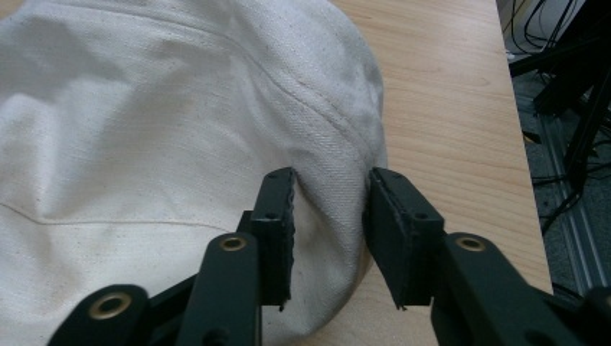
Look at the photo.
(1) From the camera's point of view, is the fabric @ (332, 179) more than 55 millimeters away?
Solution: yes
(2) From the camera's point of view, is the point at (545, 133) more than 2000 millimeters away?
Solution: no
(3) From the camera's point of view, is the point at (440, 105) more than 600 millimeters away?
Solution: no
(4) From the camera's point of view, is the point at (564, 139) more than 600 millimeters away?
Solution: yes
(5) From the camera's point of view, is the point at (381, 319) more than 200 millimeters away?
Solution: no
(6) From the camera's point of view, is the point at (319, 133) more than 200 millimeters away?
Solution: no
